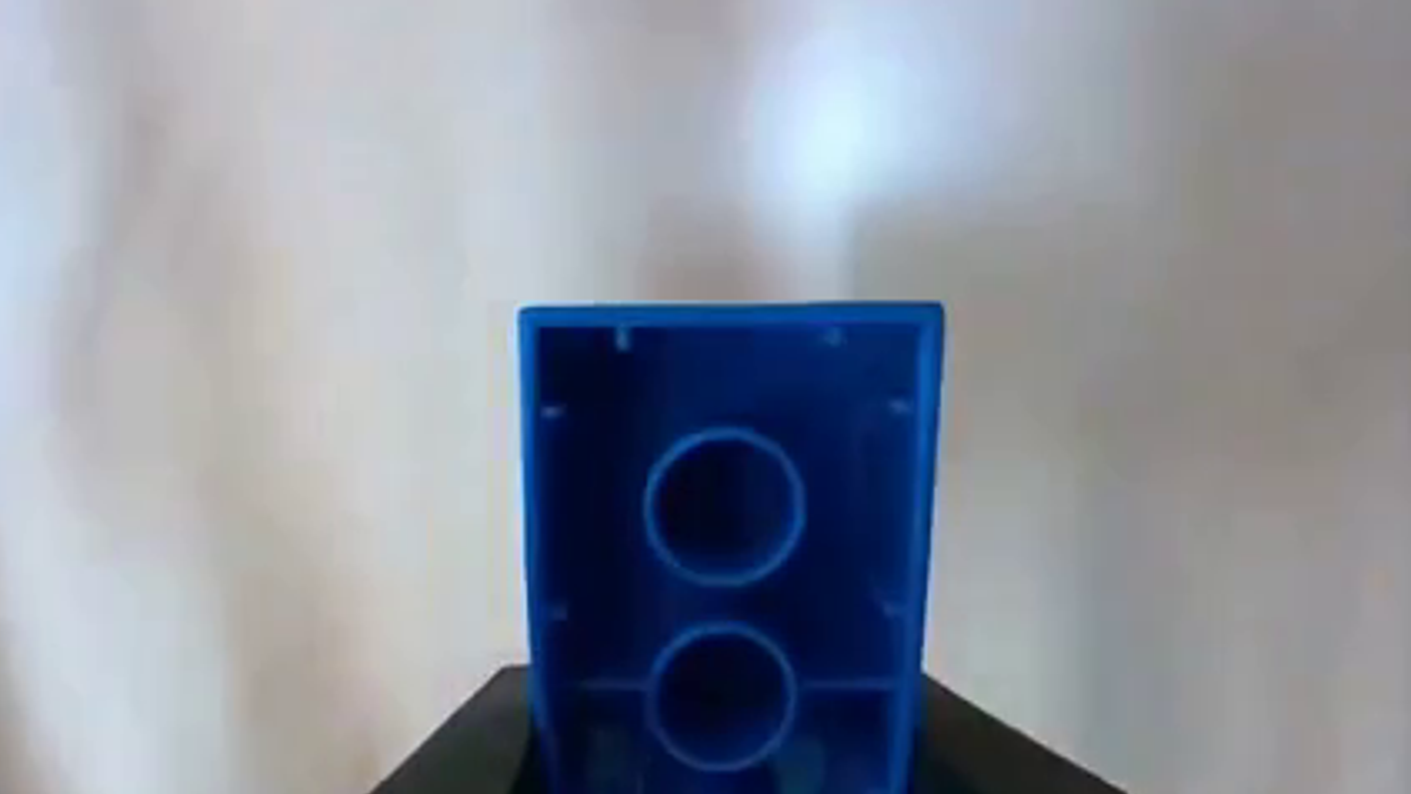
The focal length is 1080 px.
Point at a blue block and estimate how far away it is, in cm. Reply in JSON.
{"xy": [722, 422], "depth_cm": 8.3}
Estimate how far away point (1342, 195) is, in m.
0.14
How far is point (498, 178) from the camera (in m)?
0.18
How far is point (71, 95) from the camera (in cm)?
20.6
